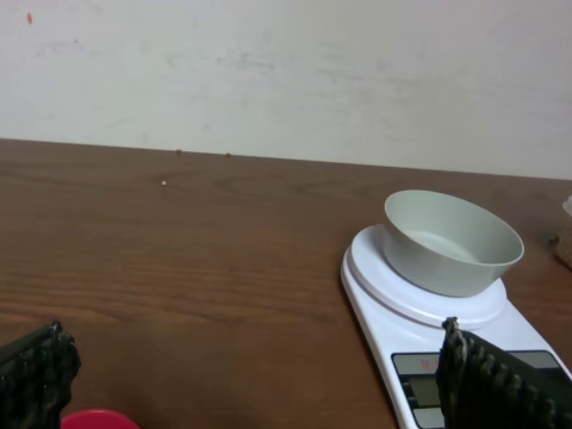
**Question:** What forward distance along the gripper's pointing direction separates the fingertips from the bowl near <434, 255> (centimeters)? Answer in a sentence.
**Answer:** In the pointing direction, the distance still to close between the jaws and the bowl near <434, 255> is 18.6 cm.

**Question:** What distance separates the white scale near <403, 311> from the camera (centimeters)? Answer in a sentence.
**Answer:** From where the picture was taken, the white scale is about 31.3 cm away.

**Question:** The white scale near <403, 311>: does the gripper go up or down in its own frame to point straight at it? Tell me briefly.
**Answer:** The gripper should go down.

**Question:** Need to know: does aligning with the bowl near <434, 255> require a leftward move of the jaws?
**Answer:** no

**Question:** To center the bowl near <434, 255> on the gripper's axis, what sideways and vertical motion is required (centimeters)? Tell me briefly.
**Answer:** Go 13.5 cm right and 8.8 cm down.

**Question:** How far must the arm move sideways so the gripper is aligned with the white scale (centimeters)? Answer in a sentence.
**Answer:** Centering the tool tip on the white scale calls for a sideways translation of 11.5 cm right.

